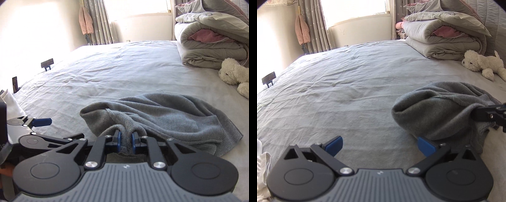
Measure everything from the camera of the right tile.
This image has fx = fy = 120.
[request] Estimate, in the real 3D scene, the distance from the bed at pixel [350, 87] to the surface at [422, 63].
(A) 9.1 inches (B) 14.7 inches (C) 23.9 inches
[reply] B
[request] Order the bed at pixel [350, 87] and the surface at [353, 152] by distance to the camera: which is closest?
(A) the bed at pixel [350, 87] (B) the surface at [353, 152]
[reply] B
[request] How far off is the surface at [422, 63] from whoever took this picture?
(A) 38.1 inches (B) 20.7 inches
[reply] B
